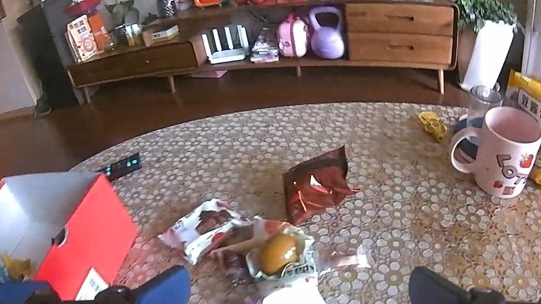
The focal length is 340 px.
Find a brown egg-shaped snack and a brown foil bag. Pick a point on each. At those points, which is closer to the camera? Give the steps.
Brown egg-shaped snack: at (282, 248), depth ≈ 32.1 cm
Brown foil bag: at (314, 184), depth ≈ 38.5 cm
Depths: 32.1 < 38.5
Closer: brown egg-shaped snack
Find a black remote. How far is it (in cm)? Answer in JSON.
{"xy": [130, 164], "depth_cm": 53.6}
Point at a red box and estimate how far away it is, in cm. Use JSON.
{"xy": [74, 220], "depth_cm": 31.3}
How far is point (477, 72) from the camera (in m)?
1.435
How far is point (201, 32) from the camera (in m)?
1.723
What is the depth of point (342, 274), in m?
0.353
